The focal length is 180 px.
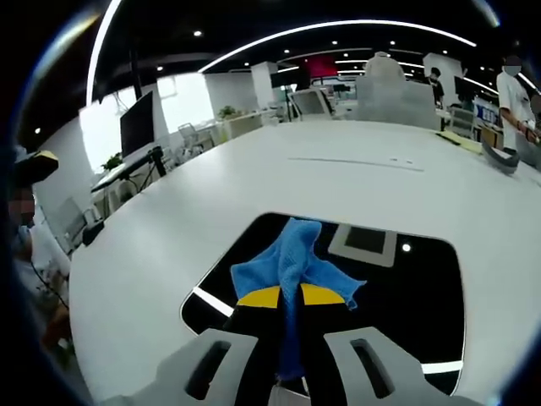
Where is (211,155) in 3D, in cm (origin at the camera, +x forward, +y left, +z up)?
(61.6, 26.7, 19.9)

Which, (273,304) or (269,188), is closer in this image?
(273,304)

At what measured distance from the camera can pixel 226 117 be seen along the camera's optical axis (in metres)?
3.515

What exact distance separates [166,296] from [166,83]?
216.65 inches

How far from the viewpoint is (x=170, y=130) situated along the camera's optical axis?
3686 millimetres

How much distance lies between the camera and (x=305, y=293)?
8.7 cm

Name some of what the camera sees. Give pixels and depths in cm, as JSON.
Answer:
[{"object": "dark monitor", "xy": [139, 123], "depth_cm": 49.2}]

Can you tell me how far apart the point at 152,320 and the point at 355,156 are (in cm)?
43.1

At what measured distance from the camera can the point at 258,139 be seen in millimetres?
683

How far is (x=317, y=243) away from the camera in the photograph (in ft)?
0.547

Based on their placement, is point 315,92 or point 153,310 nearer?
point 153,310

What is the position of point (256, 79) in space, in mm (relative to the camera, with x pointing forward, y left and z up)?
(4984, 898, 4447)

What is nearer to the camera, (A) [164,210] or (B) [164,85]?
(A) [164,210]

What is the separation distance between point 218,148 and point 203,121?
4.822 metres

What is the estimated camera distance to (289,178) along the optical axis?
0.307m

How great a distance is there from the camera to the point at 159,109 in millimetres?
3261

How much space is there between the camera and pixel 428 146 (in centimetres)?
37.0

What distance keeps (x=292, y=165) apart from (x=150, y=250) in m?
0.306
